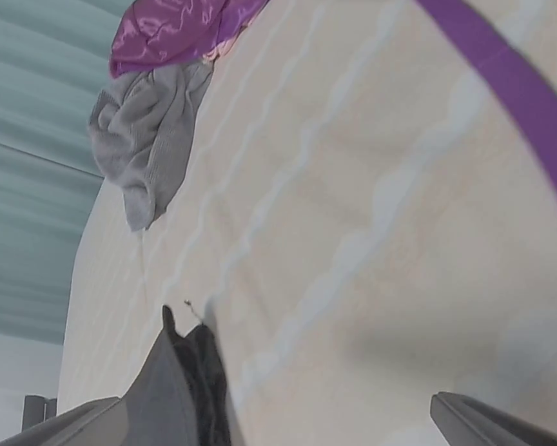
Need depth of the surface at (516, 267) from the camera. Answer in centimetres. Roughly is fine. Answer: Looks like 9 cm.
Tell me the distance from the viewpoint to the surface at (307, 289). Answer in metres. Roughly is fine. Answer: About 0.16 m from the camera.
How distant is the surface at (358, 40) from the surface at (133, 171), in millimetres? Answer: Estimated: 274 mm.
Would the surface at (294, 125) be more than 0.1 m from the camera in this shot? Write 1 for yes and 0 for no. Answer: 1
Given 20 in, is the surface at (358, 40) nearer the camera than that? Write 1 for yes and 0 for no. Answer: 1
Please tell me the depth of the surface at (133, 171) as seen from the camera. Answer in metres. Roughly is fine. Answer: It's roughly 0.35 m from the lens.
